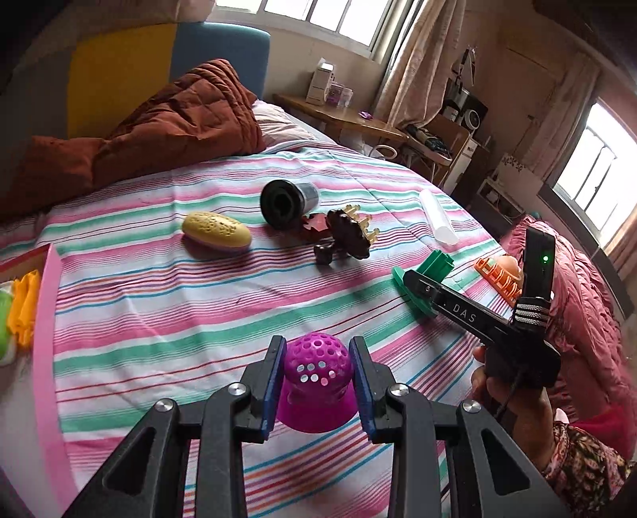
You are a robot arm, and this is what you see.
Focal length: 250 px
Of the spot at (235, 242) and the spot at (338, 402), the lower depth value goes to the spot at (338, 402).
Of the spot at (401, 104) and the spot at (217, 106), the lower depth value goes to the spot at (217, 106).
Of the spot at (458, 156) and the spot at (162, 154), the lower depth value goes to the spot at (162, 154).
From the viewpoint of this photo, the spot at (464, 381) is 197 mm away.
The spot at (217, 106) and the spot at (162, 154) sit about 161 mm from each other.
